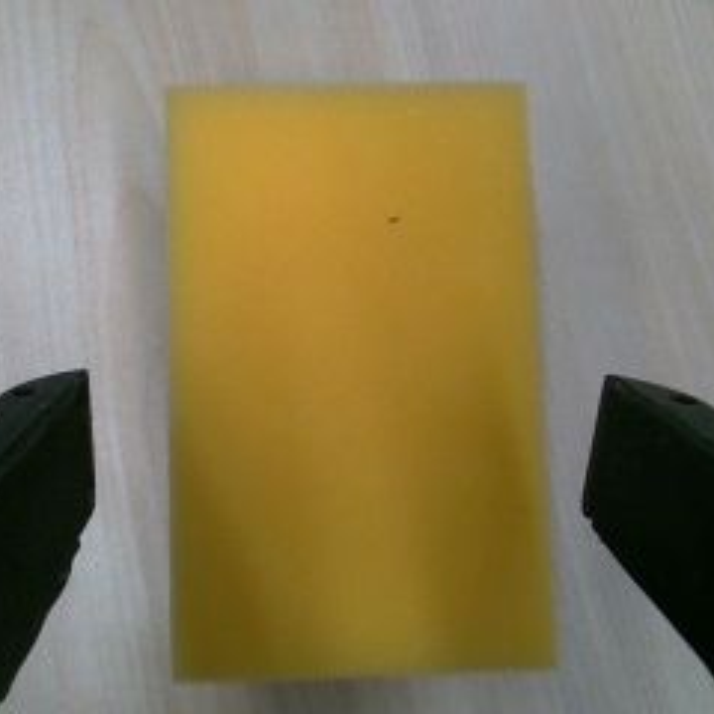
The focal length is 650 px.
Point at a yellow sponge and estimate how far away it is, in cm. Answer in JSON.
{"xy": [361, 507], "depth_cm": 11.6}
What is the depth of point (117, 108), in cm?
15.7
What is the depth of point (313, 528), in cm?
11.6
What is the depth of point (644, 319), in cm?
15.6
